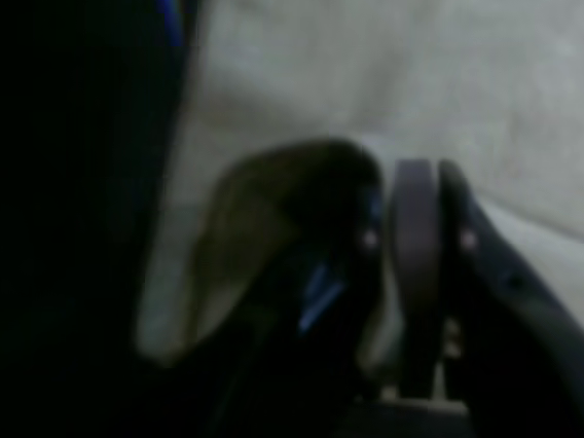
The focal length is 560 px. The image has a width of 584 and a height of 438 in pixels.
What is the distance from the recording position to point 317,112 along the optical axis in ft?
0.542

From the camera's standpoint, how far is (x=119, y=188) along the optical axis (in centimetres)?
15.4

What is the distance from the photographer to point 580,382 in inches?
2.34

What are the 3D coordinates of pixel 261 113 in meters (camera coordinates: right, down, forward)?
(-0.008, -0.030, 0.162)

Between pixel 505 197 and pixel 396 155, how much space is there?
40 mm

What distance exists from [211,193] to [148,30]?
0.152ft

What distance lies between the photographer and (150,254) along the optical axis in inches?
6.02

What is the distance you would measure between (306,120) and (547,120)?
8.4 centimetres

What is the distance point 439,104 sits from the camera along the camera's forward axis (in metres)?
0.173

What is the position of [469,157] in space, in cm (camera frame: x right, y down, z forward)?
(5.7, -2.0, 17.3)

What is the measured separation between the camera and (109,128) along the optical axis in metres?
0.155

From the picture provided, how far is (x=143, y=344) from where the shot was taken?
0.492 ft

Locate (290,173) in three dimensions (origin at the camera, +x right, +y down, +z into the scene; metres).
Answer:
(0.000, -0.013, 0.161)

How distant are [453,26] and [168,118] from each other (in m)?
0.094

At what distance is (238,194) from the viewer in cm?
15.8

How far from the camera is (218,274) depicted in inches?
6.09

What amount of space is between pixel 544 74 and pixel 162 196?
130 mm

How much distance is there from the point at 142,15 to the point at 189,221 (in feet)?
0.184
